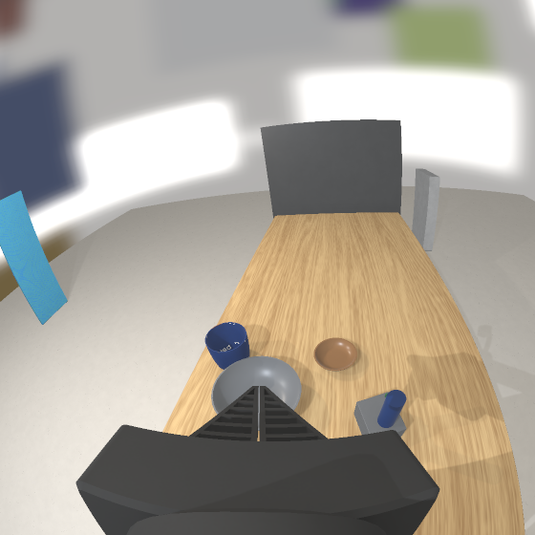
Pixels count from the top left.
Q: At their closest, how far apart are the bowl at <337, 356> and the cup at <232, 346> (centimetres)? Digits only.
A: 13.4
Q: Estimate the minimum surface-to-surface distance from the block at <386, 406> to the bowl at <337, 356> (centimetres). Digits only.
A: 8.8
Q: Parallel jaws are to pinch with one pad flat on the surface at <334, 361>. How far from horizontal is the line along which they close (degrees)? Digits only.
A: 90
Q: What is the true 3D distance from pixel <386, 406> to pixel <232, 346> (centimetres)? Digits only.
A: 36.7
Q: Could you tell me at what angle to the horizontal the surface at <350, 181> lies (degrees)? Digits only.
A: 90
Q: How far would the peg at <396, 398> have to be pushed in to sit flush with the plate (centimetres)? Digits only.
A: 6.8
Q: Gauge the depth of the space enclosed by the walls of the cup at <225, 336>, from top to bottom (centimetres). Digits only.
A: 6.2
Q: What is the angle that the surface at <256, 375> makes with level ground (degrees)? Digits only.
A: 33
